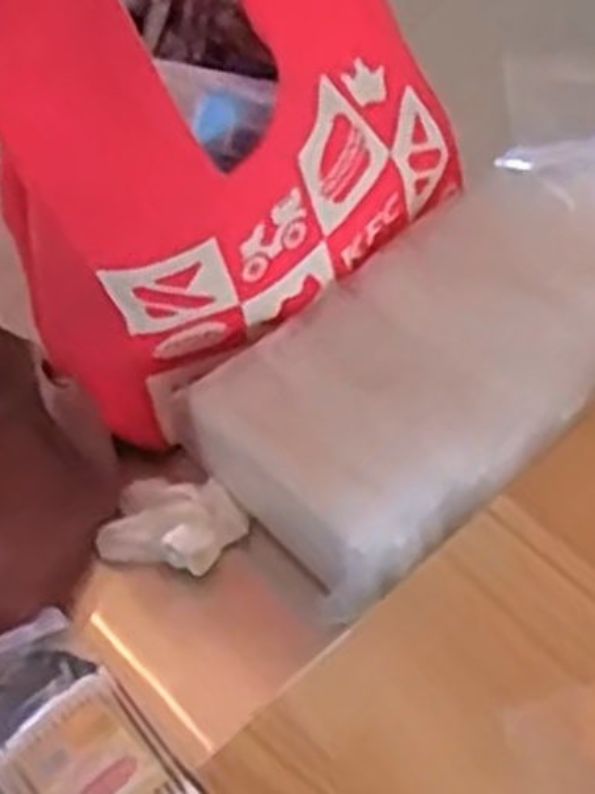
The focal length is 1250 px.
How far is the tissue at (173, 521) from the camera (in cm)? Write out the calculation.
Endpoints: (121, 509), (249, 532)
Real span ≈ 6.0 cm
Apparent span = √((249 - 121)² + (532 - 509)²) = 130 px
Depth = focal length × real span / apparent span = 1250 × 6.0 / 130 = 57.7 cm
